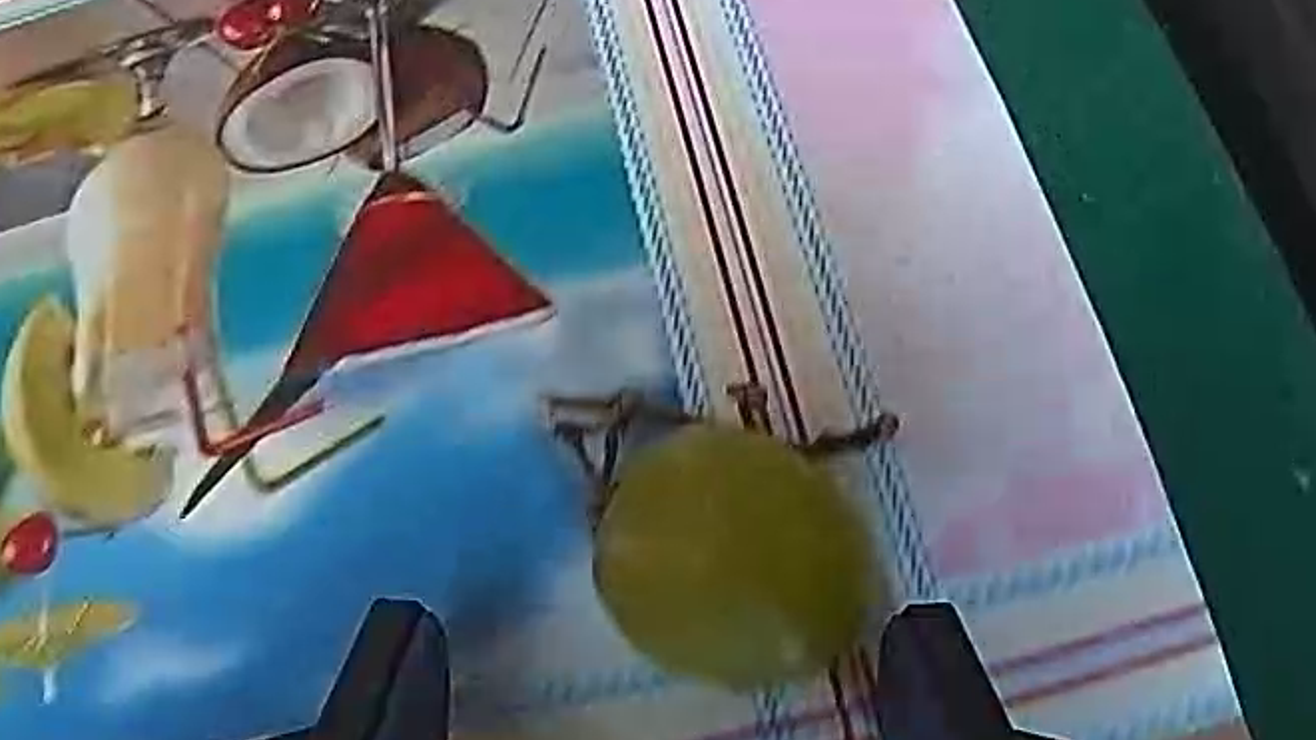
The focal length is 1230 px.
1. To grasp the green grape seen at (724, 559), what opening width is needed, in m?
Roughly 0.029 metres.
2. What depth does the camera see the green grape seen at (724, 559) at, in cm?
11.5 centimetres from the camera.
